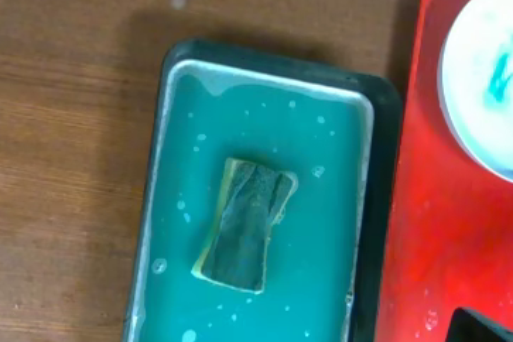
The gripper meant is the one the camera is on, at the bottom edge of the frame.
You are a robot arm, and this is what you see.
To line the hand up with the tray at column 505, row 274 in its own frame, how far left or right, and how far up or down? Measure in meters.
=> Right: 0.252 m, then down: 0.188 m
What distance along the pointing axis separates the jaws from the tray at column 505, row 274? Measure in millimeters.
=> 258 mm
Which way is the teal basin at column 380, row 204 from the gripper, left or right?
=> Right
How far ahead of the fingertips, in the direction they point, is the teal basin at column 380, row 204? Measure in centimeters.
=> 25.1 cm
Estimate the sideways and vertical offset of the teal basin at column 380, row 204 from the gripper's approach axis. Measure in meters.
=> Right: 0.126 m, then down: 0.112 m
